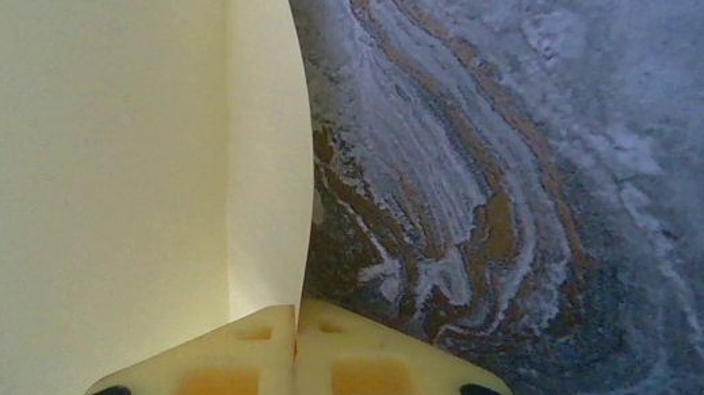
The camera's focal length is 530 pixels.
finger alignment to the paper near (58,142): 4.5 cm to the left / 2.6 cm up
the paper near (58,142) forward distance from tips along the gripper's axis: 2.1 cm
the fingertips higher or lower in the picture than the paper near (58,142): lower
